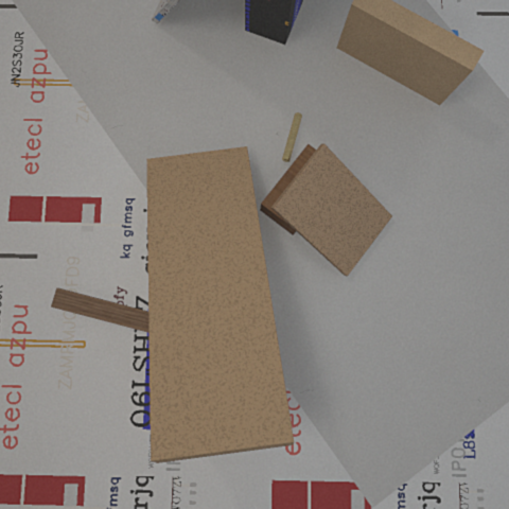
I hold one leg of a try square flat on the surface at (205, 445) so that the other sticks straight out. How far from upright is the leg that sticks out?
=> About 22 degrees.
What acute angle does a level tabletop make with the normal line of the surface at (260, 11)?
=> About 0 degrees.
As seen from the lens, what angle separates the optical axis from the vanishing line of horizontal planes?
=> About 83 degrees.
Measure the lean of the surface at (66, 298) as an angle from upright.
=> About 90 degrees.
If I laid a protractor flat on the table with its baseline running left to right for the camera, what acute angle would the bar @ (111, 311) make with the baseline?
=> About 14 degrees.
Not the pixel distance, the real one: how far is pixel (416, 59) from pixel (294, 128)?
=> About 12.2 centimetres.
